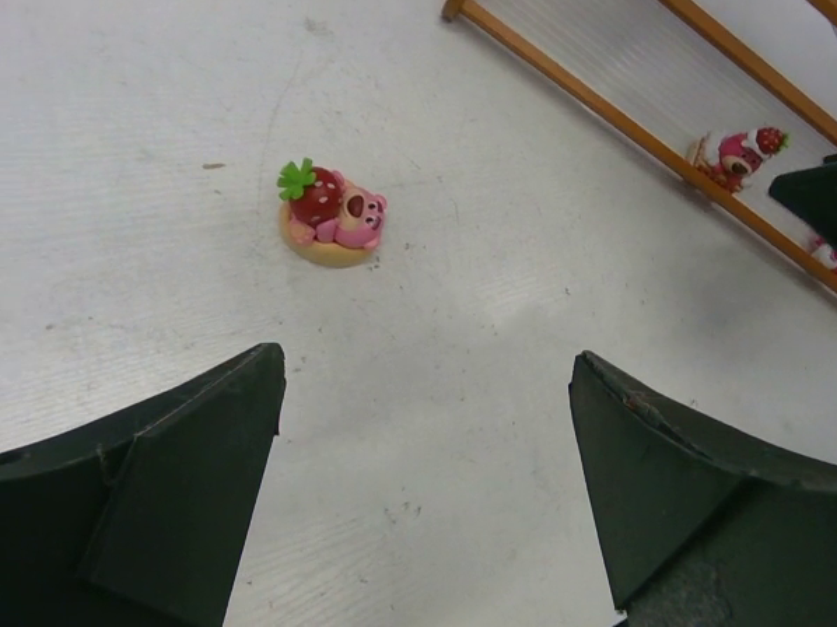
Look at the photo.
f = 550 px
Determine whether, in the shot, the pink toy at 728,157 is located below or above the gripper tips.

above

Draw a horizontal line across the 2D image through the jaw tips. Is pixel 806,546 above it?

no

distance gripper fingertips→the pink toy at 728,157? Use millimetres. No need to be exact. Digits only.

393

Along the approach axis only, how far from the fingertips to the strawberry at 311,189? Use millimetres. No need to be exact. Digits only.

145

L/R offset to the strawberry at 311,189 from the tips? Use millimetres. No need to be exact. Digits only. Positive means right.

-67

